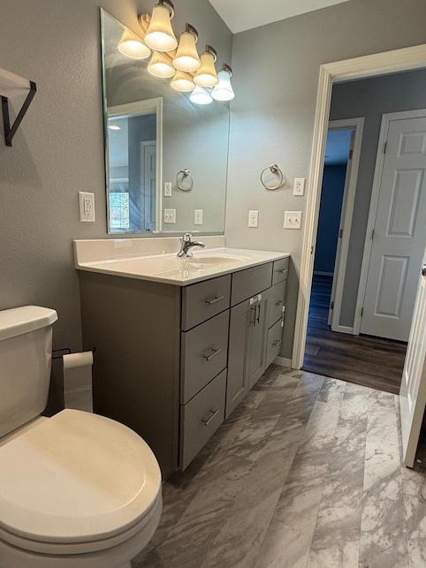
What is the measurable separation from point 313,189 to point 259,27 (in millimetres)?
1164

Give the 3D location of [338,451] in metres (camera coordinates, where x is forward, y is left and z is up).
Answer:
(1.50, -0.61, -0.82)

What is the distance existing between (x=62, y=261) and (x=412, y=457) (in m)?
1.76

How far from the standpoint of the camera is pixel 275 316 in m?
2.06

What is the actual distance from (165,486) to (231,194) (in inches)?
74.1

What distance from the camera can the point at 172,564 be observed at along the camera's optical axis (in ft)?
3.17

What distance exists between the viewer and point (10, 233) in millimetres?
1049

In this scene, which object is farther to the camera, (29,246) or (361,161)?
(361,161)

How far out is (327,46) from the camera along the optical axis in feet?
6.30

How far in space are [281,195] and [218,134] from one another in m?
0.62

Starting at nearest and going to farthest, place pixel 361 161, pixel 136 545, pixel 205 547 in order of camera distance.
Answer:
pixel 136 545, pixel 205 547, pixel 361 161

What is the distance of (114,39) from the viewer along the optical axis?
1321 millimetres

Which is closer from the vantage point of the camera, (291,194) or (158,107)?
(158,107)

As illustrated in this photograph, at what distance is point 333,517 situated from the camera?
3.78ft

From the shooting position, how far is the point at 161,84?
5.38 feet

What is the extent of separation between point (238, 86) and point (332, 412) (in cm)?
228

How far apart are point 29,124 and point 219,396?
1297 mm

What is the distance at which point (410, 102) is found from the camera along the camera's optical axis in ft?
8.54

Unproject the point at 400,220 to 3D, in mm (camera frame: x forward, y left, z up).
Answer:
(2747, -1665, 562)

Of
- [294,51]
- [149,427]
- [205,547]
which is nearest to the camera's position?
[205,547]

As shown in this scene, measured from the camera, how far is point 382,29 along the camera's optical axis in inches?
70.1

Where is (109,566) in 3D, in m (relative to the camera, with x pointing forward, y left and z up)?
(0.62, 0.21, -0.58)

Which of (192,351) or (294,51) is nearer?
(192,351)
